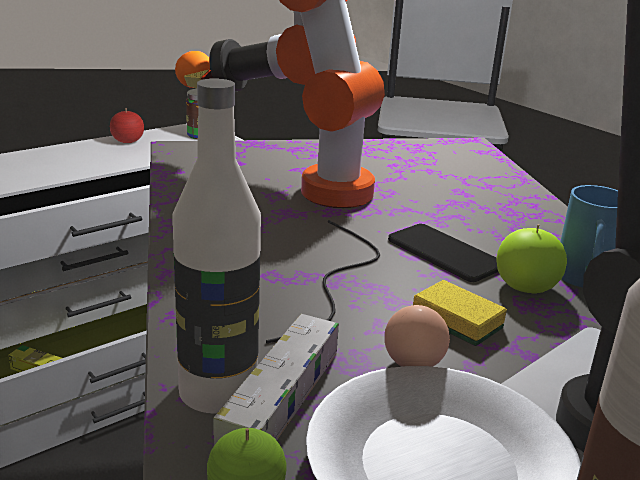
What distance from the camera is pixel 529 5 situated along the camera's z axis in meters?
4.39

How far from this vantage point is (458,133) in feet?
8.13

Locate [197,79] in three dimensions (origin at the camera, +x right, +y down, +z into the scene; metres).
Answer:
(-0.195, -0.256, 1.185)

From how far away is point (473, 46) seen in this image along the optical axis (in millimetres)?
2734

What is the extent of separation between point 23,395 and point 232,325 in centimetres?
110.7

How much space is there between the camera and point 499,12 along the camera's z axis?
2672 mm

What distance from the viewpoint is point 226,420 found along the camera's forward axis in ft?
2.05

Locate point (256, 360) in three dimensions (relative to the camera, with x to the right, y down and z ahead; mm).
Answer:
(-60, 114, 703)

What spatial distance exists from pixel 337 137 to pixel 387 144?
0.33m

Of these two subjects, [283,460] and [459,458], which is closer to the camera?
[283,460]

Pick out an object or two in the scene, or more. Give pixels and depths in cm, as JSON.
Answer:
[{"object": "mug", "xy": [588, 228], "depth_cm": 92.0}]

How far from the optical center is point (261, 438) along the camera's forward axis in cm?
58.2

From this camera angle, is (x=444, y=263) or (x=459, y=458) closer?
(x=459, y=458)

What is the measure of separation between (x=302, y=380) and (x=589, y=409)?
0.858 ft

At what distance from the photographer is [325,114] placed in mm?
1089

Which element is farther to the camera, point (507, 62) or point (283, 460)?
point (507, 62)

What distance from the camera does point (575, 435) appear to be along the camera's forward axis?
669 millimetres

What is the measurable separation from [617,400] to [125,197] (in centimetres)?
128.0
